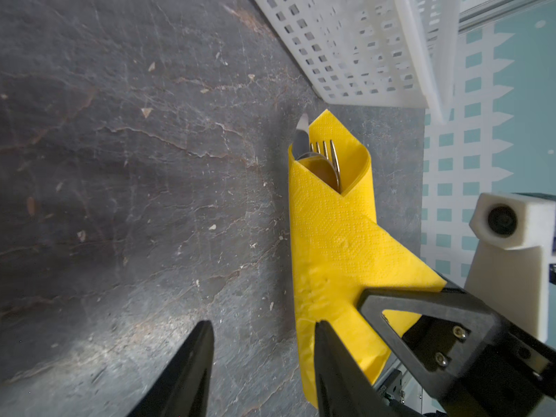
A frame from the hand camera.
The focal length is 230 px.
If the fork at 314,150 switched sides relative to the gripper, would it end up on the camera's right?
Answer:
no
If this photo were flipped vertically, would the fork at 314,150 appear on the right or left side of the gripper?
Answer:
right
